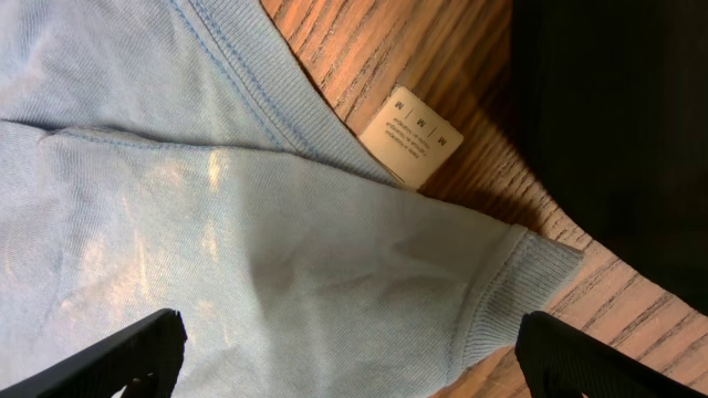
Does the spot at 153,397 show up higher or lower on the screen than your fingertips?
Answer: lower
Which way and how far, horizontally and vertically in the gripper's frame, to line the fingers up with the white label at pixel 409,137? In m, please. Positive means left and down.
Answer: (-0.019, -0.041)
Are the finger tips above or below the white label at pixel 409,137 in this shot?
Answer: below
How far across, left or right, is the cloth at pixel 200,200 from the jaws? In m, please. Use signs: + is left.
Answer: 0.056
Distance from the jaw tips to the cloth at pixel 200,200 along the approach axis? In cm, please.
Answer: 4.8
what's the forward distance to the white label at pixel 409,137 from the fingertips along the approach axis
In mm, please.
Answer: 40
